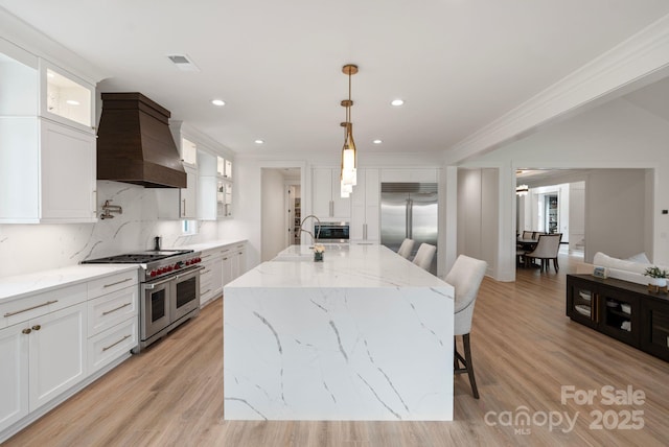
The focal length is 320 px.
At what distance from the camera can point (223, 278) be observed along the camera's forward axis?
16.7 feet

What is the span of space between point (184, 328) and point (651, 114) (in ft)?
28.2

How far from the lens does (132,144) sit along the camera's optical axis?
10.2 ft

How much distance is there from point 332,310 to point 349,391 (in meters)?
0.52

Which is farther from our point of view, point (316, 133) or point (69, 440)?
point (316, 133)

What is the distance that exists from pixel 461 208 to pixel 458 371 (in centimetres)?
664

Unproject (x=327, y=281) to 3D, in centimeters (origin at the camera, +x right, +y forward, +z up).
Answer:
(-5, 216, -39)

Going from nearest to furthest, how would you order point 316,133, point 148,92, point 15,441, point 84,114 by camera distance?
point 15,441 < point 84,114 < point 148,92 < point 316,133

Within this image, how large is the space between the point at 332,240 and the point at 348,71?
163 inches

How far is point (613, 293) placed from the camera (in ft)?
11.1

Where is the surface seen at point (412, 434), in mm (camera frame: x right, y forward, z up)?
(456, 1895, -1238)

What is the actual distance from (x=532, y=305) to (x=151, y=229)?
536cm

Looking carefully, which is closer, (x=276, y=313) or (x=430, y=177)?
(x=276, y=313)

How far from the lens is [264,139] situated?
5.28m

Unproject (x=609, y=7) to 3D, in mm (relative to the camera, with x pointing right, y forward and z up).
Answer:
(1679, 1975, 1316)

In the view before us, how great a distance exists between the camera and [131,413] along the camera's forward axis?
2.13 metres

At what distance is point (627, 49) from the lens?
2.38 meters

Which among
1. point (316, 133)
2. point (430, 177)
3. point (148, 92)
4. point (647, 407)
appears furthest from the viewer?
point (430, 177)

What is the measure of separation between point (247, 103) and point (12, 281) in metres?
2.58

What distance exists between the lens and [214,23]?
2.14m

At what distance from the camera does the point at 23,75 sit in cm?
226

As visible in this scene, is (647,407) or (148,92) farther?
(148,92)

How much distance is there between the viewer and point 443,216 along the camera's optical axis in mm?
6469
